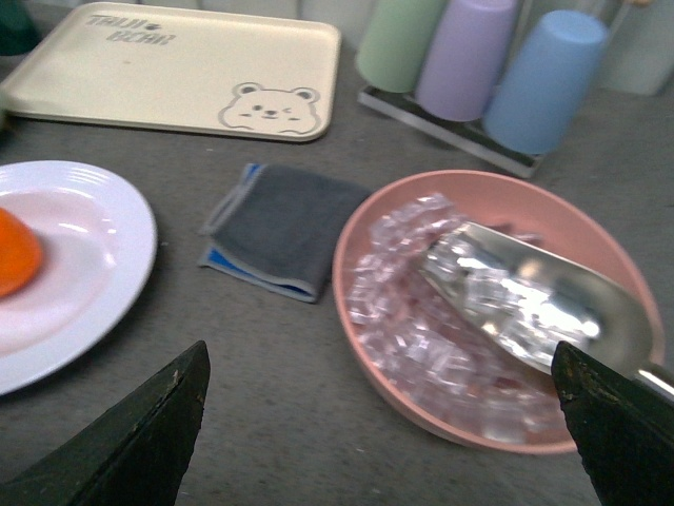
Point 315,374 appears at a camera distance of 316 mm.
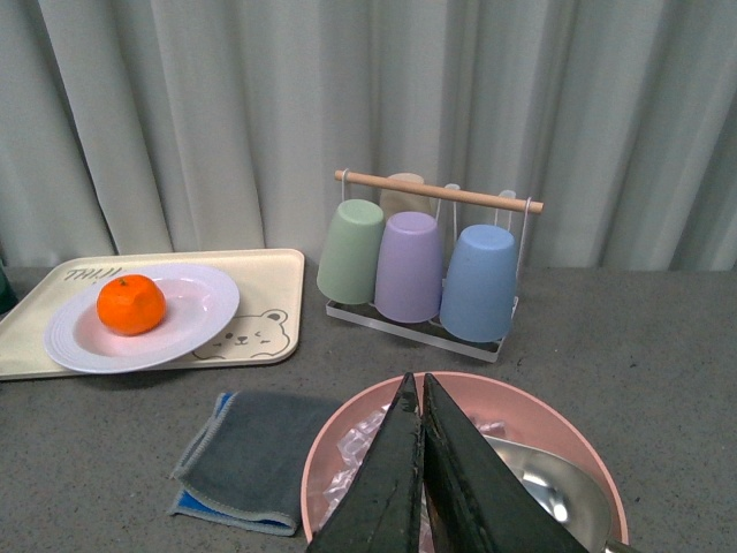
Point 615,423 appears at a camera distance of 458 mm.
